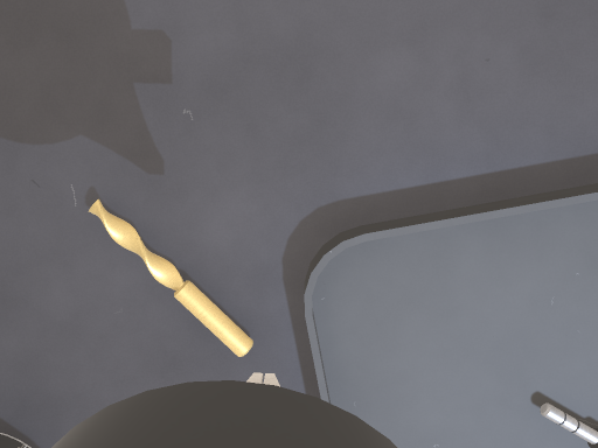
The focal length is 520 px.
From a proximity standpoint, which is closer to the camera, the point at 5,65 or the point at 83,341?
the point at 5,65

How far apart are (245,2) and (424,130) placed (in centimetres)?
9.3

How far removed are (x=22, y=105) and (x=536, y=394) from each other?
0.878ft

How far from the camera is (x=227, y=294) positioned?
0.787 feet

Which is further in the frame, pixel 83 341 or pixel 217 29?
pixel 83 341

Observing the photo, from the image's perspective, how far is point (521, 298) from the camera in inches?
9.29

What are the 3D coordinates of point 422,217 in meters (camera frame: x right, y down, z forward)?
(0.054, -0.003, 0.226)

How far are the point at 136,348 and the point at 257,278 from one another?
0.068 meters

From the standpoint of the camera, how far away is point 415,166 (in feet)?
0.747

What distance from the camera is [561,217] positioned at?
0.750 feet

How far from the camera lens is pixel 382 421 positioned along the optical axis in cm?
24.8

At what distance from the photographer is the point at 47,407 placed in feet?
0.825

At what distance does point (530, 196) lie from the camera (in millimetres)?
227

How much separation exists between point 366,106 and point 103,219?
0.123m

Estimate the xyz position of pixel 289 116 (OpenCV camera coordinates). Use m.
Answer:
(-0.004, -0.047, 0.224)

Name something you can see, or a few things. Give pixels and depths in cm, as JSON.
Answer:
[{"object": "tray", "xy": [463, 322], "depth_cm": 23.8}, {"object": "plug", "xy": [570, 424], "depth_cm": 23.9}]

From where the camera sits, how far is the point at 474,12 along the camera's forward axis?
215 mm
